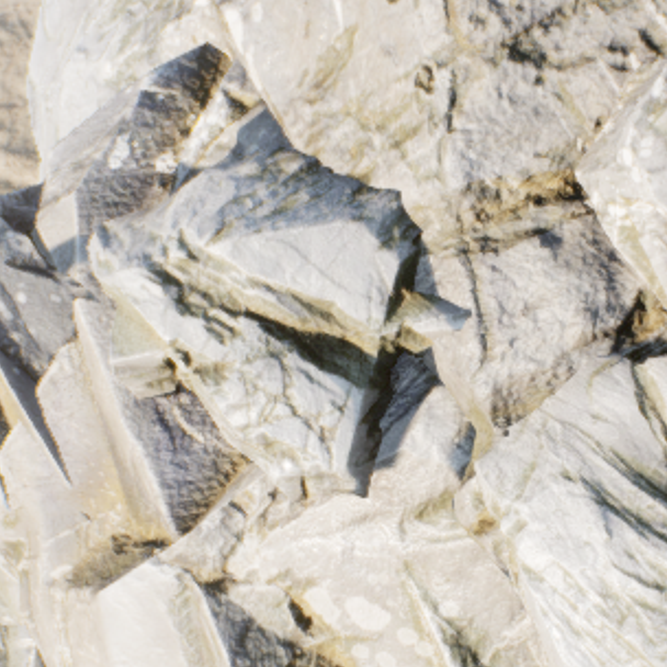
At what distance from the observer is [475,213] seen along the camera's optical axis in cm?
1103

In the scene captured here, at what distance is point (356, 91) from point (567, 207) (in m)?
4.02

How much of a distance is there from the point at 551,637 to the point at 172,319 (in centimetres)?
780

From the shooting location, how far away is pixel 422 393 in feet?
37.9

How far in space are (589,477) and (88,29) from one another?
17.7 m

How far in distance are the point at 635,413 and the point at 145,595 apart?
9.50m

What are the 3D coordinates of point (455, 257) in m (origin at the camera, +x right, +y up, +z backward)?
(1.94, 1.14, -10.99)

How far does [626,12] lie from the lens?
10181 mm

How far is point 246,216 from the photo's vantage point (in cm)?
1212

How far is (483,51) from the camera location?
35.8 ft

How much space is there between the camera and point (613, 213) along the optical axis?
9.61 metres

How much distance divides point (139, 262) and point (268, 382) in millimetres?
2962

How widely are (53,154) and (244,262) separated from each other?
631 centimetres

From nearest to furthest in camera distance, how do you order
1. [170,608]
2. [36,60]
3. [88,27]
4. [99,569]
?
1. [170,608]
2. [99,569]
3. [88,27]
4. [36,60]

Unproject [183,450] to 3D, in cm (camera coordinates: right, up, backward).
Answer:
(-269, -224, -1352)

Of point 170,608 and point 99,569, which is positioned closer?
point 170,608

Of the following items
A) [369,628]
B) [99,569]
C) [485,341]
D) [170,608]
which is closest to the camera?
[485,341]

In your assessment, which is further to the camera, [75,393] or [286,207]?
[75,393]

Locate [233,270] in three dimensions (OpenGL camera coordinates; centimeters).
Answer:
(-149, 93, -1190)

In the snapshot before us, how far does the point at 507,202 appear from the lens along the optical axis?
10.8 m

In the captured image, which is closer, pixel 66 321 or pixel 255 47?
pixel 255 47

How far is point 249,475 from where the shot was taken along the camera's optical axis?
12826 mm

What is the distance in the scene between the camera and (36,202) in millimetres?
15867
